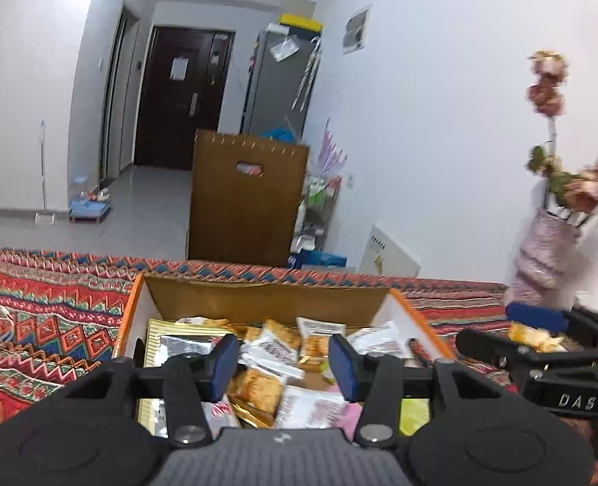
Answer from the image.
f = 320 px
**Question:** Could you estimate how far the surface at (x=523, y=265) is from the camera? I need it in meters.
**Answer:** The surface at (x=523, y=265) appears at a camera distance of 0.58 meters.

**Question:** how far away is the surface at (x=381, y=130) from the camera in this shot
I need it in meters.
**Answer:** Relative to the camera, the surface at (x=381, y=130) sits at a depth of 1.57 meters.

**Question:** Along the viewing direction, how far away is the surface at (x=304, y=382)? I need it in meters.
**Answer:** The image puts the surface at (x=304, y=382) at a depth of 0.33 meters.

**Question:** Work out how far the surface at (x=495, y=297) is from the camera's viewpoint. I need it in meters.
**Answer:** In camera coordinates, the surface at (x=495, y=297) has a depth of 0.66 meters.

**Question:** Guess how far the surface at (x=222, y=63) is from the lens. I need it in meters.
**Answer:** The range from the camera to the surface at (x=222, y=63) is 3.88 meters.

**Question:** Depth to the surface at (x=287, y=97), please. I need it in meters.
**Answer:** The surface at (x=287, y=97) has a depth from the camera of 2.71 meters.

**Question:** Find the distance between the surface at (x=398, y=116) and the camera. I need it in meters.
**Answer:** The z-distance from the camera to the surface at (x=398, y=116) is 1.41 meters.

